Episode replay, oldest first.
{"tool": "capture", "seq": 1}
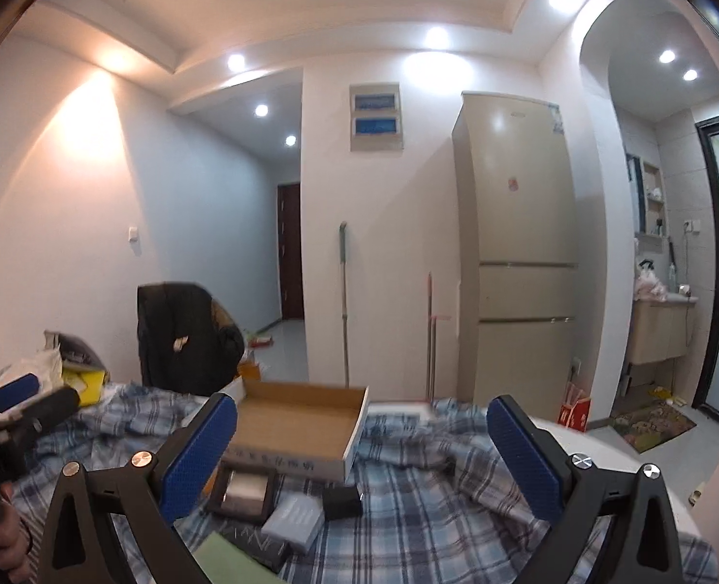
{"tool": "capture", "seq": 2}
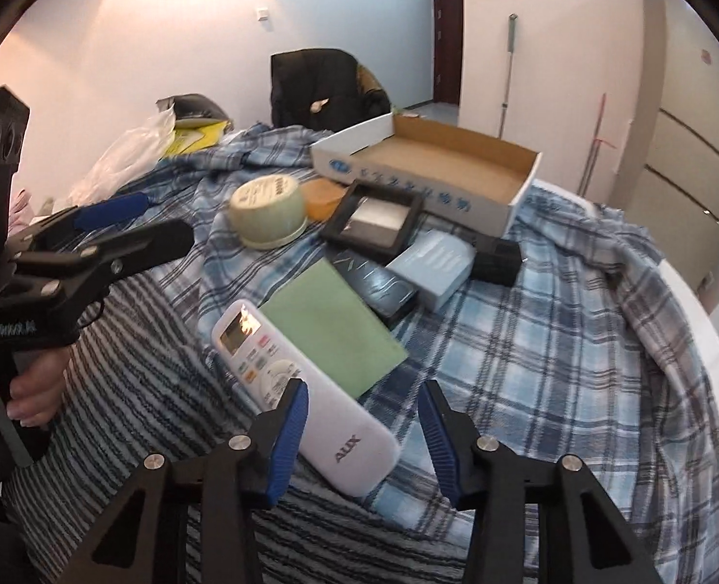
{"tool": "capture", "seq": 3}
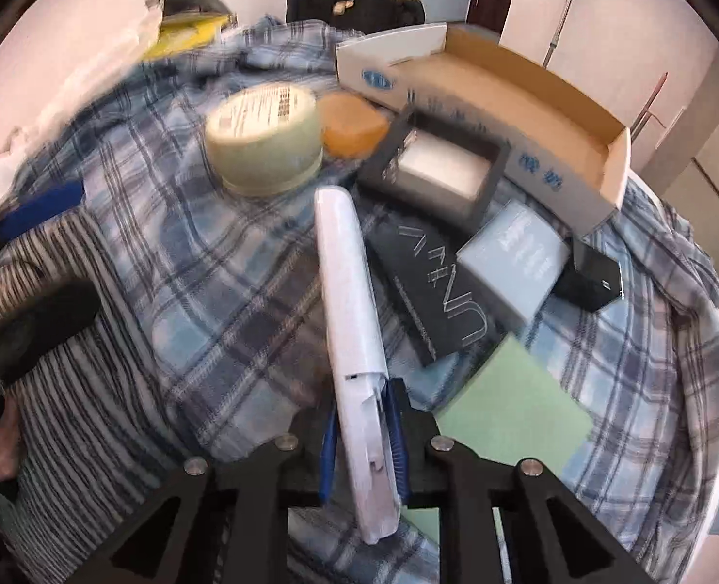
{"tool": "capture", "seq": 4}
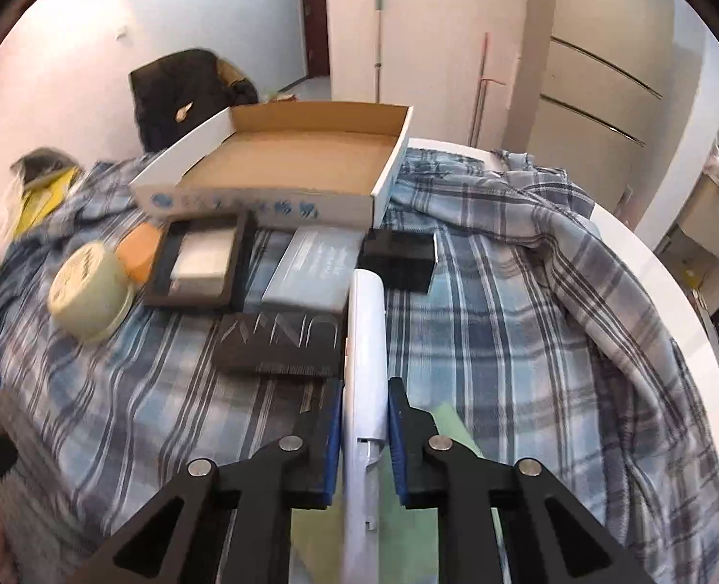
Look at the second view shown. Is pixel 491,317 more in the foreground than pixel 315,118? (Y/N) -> Y
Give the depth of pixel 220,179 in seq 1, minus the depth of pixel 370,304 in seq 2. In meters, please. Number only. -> 2.65
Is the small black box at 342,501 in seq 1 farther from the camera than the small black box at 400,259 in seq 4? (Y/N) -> Y
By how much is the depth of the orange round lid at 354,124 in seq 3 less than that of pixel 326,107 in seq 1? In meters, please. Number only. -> 1.49
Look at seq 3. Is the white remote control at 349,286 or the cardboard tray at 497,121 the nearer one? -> white remote control
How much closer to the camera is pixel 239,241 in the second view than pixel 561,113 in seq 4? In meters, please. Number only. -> 0.48
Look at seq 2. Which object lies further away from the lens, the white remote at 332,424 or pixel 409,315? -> pixel 409,315
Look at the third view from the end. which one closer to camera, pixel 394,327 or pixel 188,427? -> pixel 188,427
